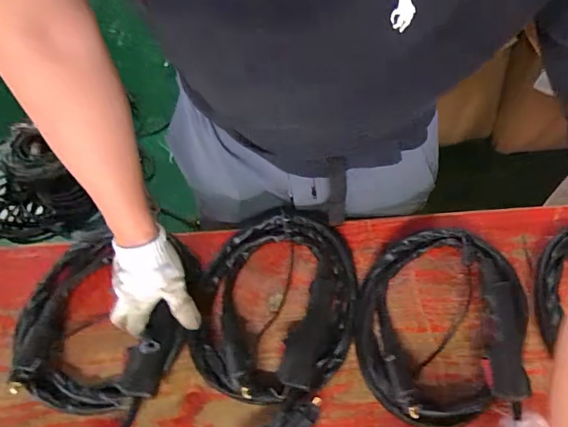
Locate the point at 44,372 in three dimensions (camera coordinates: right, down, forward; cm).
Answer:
(-31.3, 21.9, 62.0)

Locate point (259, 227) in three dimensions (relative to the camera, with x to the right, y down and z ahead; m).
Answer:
(-0.033, 0.025, 0.679)

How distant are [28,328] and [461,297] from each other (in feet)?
2.02

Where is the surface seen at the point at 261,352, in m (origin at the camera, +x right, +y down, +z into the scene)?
(-0.028, 0.194, 0.587)

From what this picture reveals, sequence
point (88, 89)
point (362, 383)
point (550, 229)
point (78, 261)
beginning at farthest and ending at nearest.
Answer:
point (78, 261) > point (550, 229) > point (362, 383) > point (88, 89)

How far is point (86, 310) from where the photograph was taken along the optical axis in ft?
2.27

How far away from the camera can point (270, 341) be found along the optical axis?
59.4cm

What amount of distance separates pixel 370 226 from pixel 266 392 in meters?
0.30

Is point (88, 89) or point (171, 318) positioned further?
point (171, 318)

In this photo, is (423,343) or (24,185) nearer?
(423,343)

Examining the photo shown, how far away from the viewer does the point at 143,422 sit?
59.2 cm

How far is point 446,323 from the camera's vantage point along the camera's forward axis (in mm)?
575

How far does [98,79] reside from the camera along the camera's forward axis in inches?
19.70

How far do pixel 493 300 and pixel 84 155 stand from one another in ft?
1.72

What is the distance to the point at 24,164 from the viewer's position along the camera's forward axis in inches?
70.66

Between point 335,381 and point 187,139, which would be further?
point 187,139

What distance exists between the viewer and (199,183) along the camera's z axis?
0.74m

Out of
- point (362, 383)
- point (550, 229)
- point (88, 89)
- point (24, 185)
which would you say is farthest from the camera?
point (24, 185)

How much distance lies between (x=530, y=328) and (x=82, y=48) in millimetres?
622

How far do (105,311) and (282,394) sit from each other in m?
0.32

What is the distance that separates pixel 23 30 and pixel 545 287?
2.110 feet

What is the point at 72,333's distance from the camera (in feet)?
2.19

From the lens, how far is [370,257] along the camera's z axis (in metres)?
0.65
